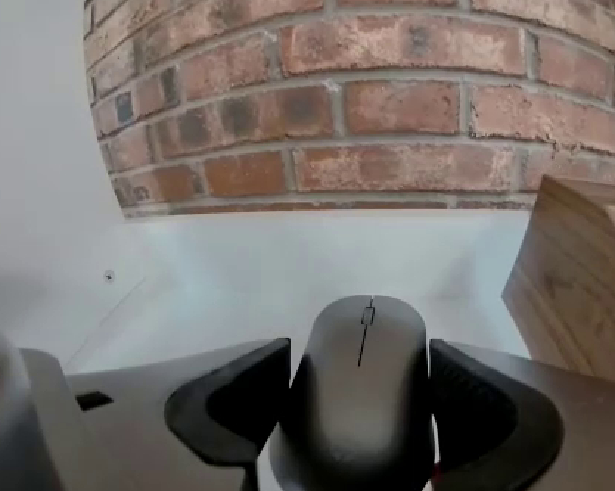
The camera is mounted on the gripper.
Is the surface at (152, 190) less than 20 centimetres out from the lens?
no
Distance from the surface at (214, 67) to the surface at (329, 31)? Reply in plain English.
The distance is about 12.5 centimetres.
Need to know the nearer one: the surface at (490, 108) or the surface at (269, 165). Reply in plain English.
The surface at (490, 108).
